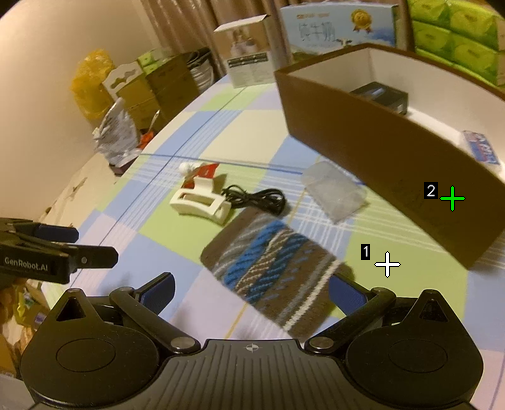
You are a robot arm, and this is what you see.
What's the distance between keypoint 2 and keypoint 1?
3.8 inches

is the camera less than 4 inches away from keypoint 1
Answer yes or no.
no

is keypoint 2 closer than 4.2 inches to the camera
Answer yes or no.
no

